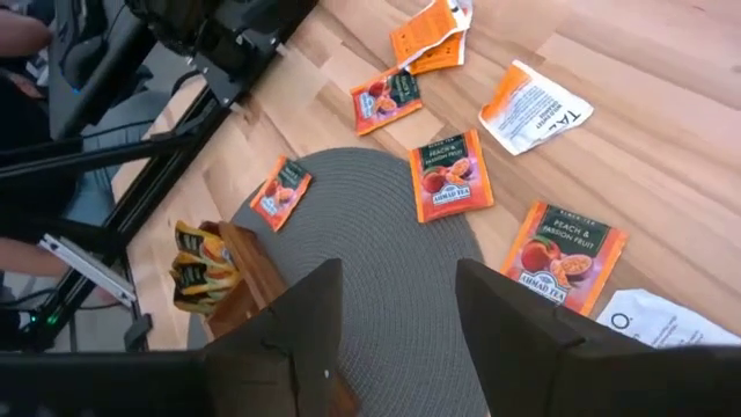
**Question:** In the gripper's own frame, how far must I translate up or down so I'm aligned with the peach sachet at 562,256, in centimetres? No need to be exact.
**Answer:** 7 cm down

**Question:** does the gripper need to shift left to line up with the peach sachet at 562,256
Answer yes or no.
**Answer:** no

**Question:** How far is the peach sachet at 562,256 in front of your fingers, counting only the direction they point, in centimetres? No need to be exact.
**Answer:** roughly 14 cm

